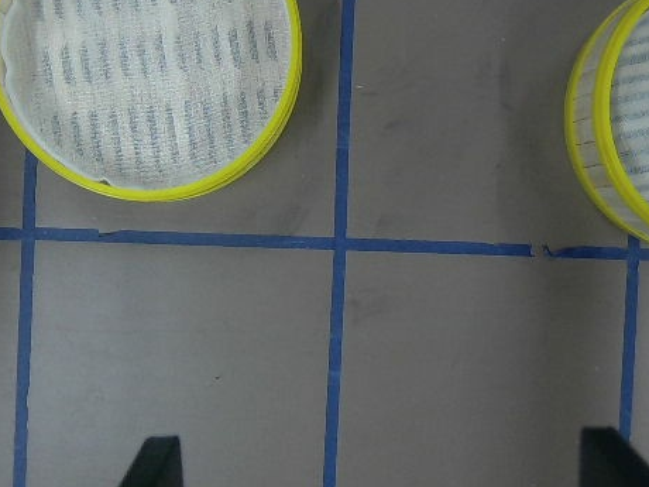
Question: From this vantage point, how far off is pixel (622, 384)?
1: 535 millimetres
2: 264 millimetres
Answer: 1

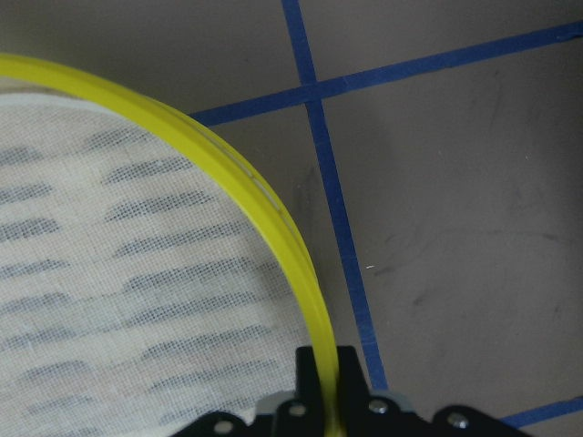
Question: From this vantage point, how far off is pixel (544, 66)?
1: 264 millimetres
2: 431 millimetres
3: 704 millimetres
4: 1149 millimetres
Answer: 1

